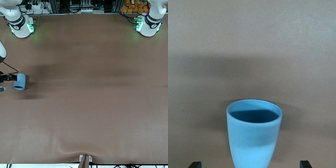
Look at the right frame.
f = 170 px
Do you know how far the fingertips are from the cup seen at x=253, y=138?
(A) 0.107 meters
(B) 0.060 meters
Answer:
(B) 0.060 meters
